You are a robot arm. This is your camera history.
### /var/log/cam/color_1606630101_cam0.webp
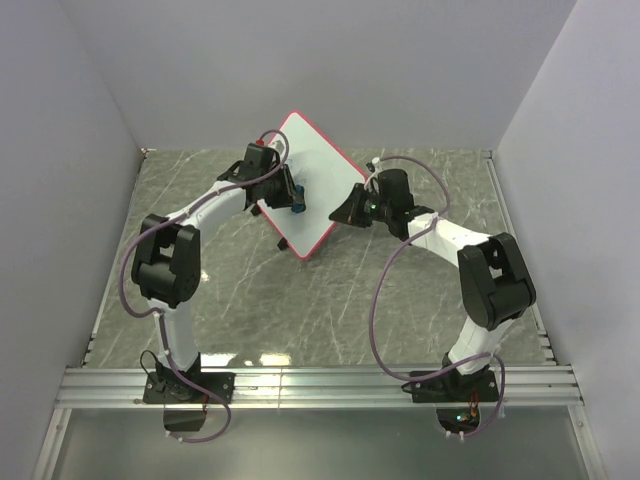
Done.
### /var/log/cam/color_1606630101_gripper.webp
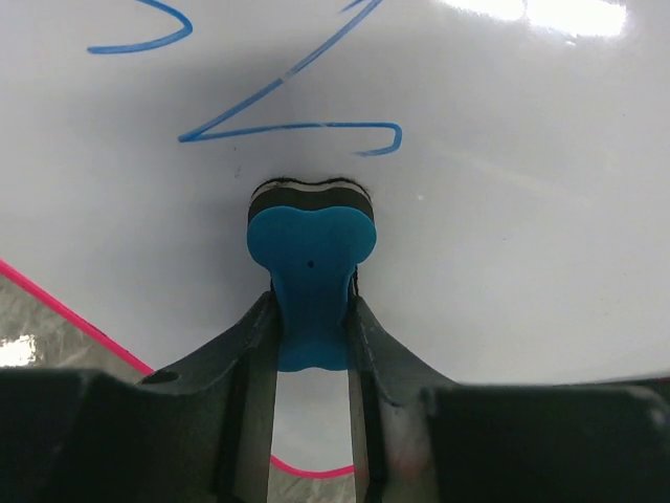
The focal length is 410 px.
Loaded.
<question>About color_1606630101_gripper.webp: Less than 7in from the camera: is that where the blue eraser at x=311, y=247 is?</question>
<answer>Yes</answer>
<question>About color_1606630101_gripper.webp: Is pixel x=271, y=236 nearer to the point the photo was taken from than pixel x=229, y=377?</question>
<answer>No</answer>
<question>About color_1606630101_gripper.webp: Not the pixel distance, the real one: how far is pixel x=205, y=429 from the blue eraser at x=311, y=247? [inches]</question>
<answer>Approximately 2.7in</answer>
